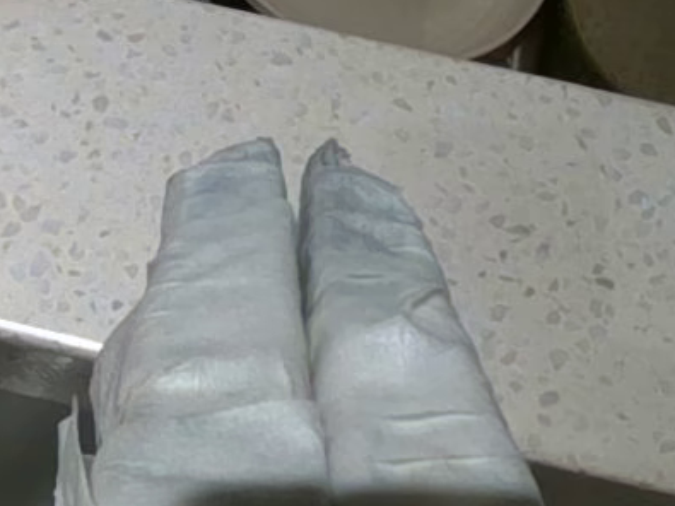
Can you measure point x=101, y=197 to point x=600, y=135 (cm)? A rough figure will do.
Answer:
12 cm
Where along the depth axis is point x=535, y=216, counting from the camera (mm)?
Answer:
259 mm
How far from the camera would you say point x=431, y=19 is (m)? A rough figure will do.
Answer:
0.51 m
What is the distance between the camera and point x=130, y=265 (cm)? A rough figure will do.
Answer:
23 cm
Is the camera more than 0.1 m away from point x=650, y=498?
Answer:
yep
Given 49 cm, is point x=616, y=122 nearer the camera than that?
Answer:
yep
